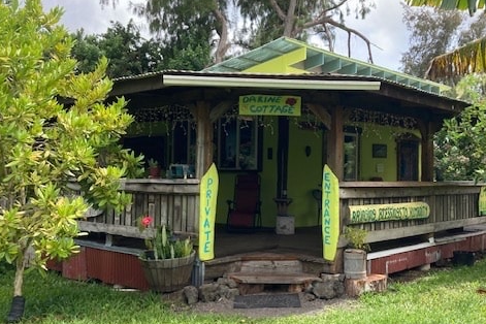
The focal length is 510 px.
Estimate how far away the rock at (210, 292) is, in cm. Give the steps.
Endpoints: (198, 292), (219, 292)
True span ≈ 25.8 cm
Span in pixels = 219 − 198 = 21 px
Distance from the camera = focal length × true span / span in pixels = 510 × 25.8 / 21 = 626.6 cm
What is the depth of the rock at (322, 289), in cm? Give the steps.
Endpoints: (311, 290), (335, 290)
True span ≈ 30.5 cm
Span in pixels = 335 − 311 = 24 px
Distance from the camera = focal length × true span / span in pixels = 510 × 30.5 / 24 = 648.1 cm
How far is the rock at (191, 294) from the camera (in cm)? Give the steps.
Endpoints: (190, 285), (190, 305)
True span ≈ 24.3 cm
Span in pixels = 305 − 285 = 20 px
Distance from the camera = focal length × true span / span in pixels = 510 × 24.3 / 20 = 619.6 cm
